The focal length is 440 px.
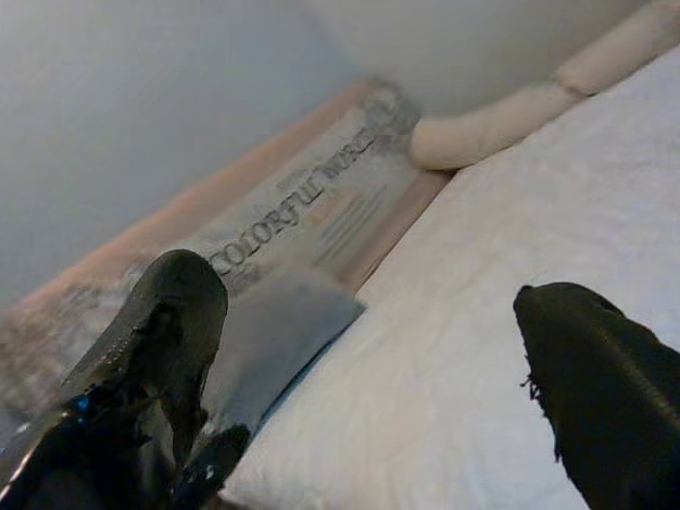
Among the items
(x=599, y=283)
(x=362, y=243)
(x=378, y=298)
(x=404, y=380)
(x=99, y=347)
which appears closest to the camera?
(x=99, y=347)

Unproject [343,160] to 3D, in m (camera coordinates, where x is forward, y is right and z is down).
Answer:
(1.331, 0.011, -0.284)

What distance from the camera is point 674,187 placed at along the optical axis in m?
0.56

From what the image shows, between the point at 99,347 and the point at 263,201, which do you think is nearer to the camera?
the point at 99,347

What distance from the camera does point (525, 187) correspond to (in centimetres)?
91.7

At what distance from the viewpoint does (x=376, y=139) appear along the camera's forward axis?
1.42m

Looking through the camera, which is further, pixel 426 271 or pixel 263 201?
pixel 263 201

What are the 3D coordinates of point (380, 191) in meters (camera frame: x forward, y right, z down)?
(1.326, 0.122, -0.188)

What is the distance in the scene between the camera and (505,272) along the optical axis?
0.69m

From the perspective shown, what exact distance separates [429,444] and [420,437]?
19 millimetres

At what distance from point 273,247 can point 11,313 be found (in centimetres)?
56.9

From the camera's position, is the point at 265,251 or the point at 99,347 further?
the point at 265,251

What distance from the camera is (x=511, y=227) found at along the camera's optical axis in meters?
0.81

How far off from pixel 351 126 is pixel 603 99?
693 mm

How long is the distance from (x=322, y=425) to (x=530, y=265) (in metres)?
0.40

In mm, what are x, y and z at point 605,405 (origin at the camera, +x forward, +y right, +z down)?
(72, 43, 25)

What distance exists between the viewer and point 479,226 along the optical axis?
0.92m

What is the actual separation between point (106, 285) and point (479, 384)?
0.80 meters

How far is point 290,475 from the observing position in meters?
0.65

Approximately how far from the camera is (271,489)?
68.1cm

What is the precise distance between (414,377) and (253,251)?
0.60 meters

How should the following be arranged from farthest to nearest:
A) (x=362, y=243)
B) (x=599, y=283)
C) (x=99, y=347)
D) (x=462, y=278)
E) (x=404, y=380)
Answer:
(x=362, y=243) > (x=462, y=278) > (x=404, y=380) > (x=599, y=283) > (x=99, y=347)

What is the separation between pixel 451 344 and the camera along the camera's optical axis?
0.62m
